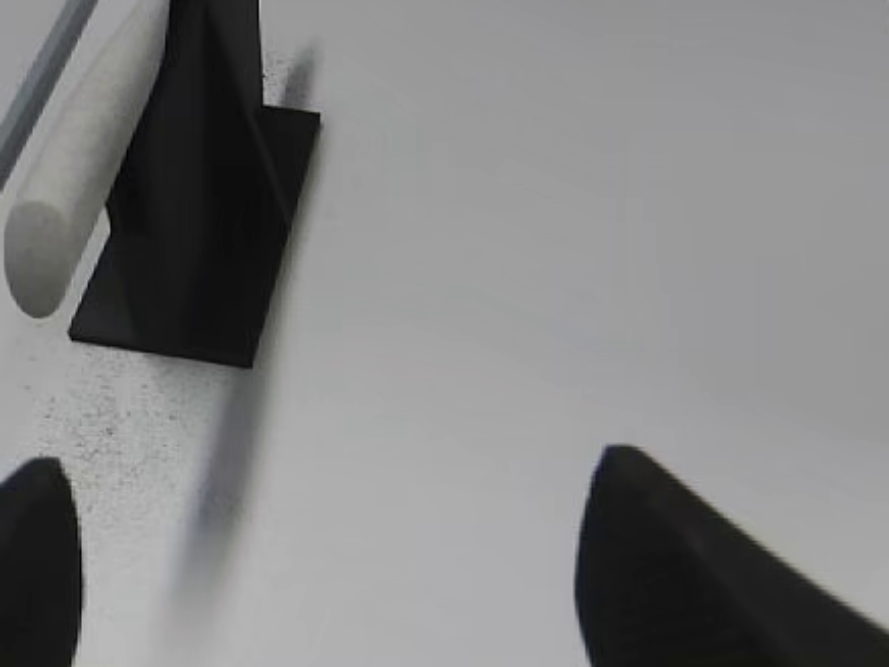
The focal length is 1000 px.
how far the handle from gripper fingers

Roughly 174mm

